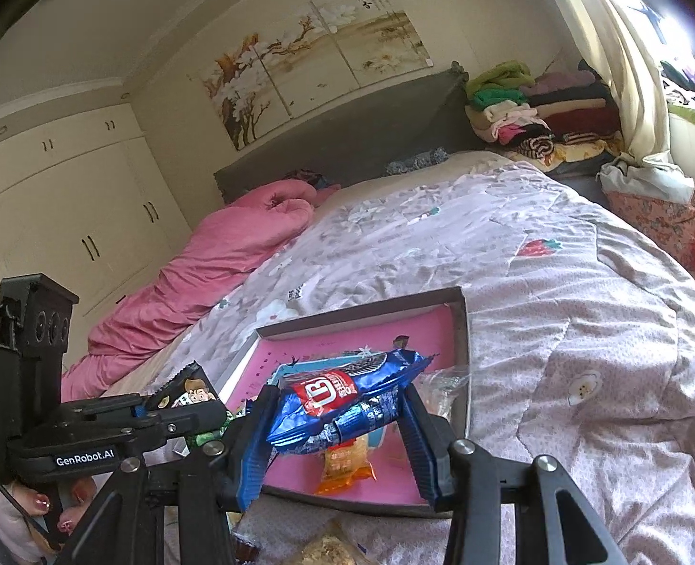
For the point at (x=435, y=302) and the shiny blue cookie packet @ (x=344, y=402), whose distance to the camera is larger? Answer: point at (x=435, y=302)
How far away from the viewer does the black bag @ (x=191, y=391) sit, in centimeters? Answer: 16.8
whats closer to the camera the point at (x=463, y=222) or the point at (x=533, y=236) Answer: point at (x=533, y=236)
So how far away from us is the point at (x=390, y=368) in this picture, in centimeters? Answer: 10.3
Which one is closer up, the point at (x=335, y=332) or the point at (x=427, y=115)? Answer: point at (x=335, y=332)
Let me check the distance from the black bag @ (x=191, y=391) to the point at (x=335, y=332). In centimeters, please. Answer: 22.4
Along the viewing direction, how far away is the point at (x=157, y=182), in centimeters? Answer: 249.4
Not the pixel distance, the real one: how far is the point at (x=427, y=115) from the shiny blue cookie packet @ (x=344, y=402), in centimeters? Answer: 208.5
